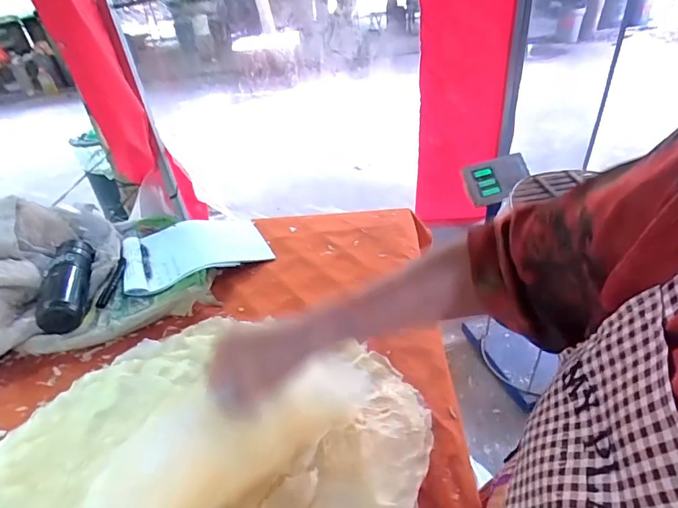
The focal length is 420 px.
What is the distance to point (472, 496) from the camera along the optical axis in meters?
0.535

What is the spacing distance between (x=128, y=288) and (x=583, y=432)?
85.0 cm

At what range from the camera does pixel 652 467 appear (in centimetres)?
19.6

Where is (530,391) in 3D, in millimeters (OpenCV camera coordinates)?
(632, 454, 1396)

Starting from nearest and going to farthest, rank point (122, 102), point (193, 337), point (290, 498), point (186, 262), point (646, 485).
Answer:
point (646, 485), point (290, 498), point (193, 337), point (186, 262), point (122, 102)

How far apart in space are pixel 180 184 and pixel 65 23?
0.916m

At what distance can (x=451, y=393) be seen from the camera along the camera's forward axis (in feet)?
2.121

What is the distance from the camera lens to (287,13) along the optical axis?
1.784 m

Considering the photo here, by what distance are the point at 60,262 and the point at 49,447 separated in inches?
15.20

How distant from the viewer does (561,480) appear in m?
0.246

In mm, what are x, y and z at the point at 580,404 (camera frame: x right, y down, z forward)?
(151, 94, 265)

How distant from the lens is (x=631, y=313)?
9.68 inches

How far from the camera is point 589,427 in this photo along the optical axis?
0.251 m

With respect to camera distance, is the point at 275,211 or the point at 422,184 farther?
the point at 275,211

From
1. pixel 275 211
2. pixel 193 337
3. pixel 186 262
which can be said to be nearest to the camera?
pixel 193 337

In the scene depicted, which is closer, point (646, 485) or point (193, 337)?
point (646, 485)

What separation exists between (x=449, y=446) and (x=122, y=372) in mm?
521

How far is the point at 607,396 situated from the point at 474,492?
1.223ft

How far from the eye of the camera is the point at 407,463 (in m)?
0.528

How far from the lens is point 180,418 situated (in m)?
0.571

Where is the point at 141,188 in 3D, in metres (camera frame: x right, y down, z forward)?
(-0.896, -0.299, 1.924)

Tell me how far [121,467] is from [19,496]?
15.5cm

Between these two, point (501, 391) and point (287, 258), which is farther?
point (501, 391)
